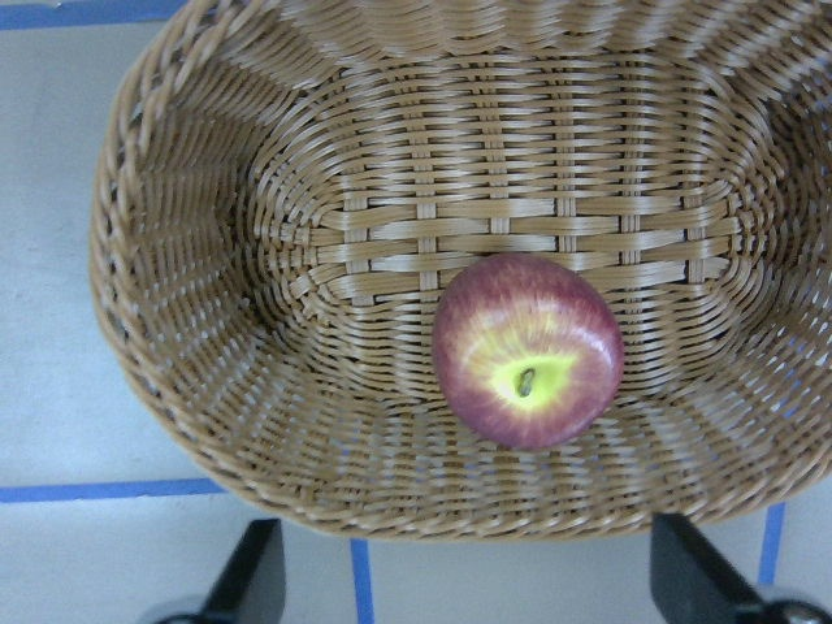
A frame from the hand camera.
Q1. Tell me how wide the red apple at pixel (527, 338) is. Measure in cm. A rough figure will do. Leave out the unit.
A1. 8

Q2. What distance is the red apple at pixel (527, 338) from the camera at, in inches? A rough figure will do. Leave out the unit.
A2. 9

